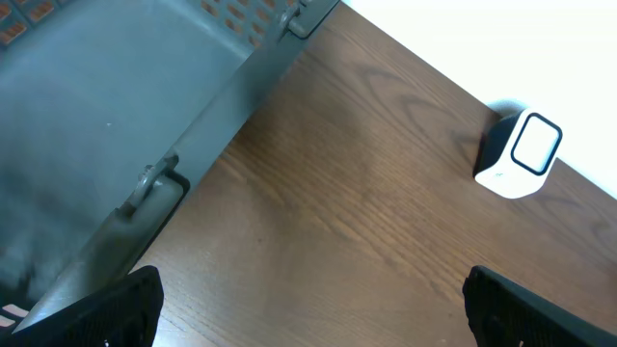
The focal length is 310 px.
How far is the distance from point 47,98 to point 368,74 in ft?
1.40

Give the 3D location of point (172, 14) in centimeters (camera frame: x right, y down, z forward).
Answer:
(-18.0, -20.8, 40.5)

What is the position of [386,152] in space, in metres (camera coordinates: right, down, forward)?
(0.117, -0.033, 0.483)

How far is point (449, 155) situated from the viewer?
520 mm

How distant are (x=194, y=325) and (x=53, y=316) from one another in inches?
12.82

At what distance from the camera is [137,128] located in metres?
0.36

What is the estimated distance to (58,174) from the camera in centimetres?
32.5

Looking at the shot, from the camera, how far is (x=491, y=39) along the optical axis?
1.484ft

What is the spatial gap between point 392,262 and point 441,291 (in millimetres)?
88

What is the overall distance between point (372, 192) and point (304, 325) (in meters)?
0.20

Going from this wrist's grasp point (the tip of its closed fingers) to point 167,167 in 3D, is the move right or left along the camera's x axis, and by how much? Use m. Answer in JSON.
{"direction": "left", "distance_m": 0.053}

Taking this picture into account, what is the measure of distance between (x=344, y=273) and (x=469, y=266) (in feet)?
0.69

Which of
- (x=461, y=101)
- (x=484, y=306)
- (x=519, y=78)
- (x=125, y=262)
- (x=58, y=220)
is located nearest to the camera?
(x=484, y=306)

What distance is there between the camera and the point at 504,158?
46.8cm

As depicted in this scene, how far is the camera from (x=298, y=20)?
0.14 meters

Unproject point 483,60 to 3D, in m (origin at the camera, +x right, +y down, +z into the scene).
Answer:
(0.274, -0.180, 0.491)

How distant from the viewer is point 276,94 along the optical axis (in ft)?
1.48

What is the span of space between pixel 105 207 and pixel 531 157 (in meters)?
0.58

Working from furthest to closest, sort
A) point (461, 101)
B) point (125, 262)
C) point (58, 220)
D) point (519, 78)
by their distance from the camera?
point (461, 101) > point (519, 78) > point (58, 220) > point (125, 262)

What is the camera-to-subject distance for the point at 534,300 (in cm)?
7.0

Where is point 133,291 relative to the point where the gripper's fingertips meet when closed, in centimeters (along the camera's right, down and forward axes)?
(-4.5, -0.3, -1.5)

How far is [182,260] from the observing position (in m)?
0.36

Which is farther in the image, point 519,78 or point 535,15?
point 519,78

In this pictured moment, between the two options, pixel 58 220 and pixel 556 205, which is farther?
pixel 556 205

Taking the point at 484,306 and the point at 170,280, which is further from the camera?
the point at 170,280

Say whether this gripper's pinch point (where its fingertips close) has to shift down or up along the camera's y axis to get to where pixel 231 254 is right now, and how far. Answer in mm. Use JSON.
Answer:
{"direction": "down", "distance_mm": 64}

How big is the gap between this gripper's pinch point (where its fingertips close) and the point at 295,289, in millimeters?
317
